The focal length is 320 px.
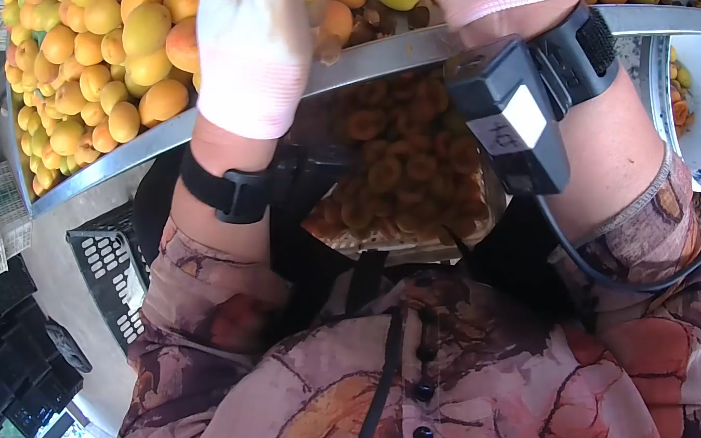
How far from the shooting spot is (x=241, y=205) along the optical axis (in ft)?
0.589

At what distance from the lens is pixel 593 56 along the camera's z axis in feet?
0.285

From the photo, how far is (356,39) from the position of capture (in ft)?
0.717

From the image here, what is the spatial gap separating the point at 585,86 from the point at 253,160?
16.9 cm

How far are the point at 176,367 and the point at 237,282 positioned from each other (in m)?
0.081

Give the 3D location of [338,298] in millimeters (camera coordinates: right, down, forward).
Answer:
(-13, 81, 320)

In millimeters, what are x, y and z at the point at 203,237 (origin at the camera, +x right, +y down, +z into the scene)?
(-93, 13, 188)

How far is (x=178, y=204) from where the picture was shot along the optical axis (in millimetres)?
184

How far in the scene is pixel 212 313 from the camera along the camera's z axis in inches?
8.27

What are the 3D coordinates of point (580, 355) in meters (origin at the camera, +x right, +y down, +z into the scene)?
(0.142, 0.091, 0.150)

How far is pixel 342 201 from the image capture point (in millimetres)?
480

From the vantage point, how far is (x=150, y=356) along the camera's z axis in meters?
0.195

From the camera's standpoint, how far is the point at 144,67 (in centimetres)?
21.2

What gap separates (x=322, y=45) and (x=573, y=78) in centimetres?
15.4

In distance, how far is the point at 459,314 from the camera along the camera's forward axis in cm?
21.7
